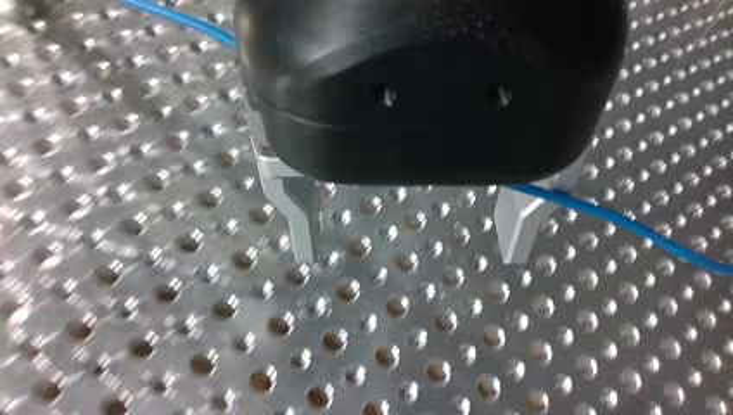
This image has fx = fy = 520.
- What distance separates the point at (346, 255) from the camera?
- 205 mm, roughly.
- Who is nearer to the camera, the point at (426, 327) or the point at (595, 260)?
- The point at (426, 327) is nearer the lens.
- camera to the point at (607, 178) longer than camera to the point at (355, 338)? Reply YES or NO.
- YES
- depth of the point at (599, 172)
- It's roughly 261 mm from the lens.
